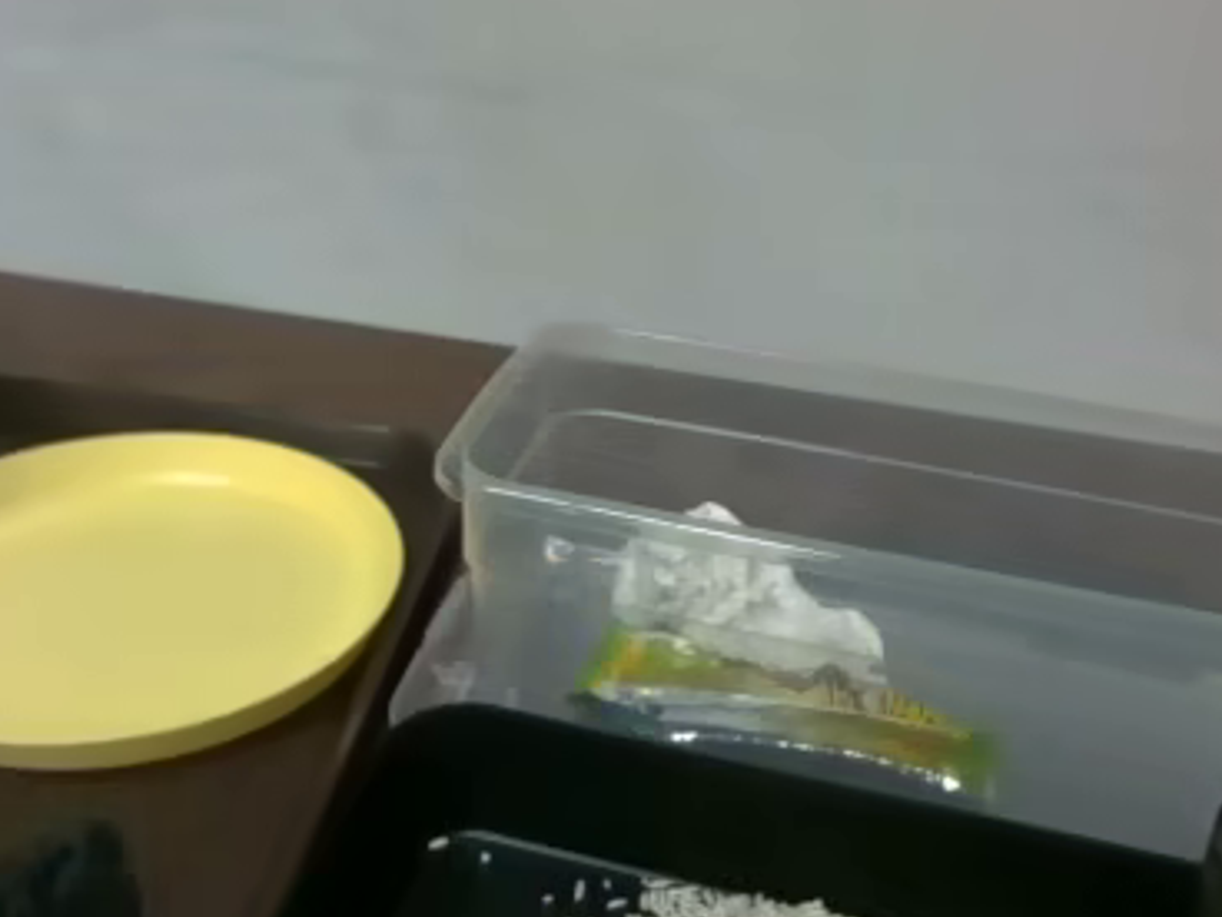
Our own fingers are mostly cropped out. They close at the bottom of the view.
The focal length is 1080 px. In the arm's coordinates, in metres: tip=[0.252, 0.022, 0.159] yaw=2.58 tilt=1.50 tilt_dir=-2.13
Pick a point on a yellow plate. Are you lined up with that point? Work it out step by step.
Yellow plate: at (117, 593)
Spot straight below the gripper: below the picture
Error right in the picture ≈ -0.177 m
Error up in the picture ≈ 0.250 m
Picture right, in the arm's axes = (cos(yaw), sin(yaw)) = (cos(2.58), sin(2.58)) = (-0.846, 0.533)
Picture up, in the arm's axes = (-sin(yaw), cos(yaw)) = (-0.533, -0.846)
Move = error right × picture right + error up × picture up = -0.177 × (-0.846, 0.533) + 0.250 × (-0.533, -0.846) = (0.016, -0.306) m
Goal = tip + move = (0.252, 0.022) + (0.016, -0.306) = (0.268, -0.284) m
Length of the move = √(0.016² + (-0.306)²) = 0.306 m
Lined up (within 0.02 m)? 0.306 ≥ 0.02, so no
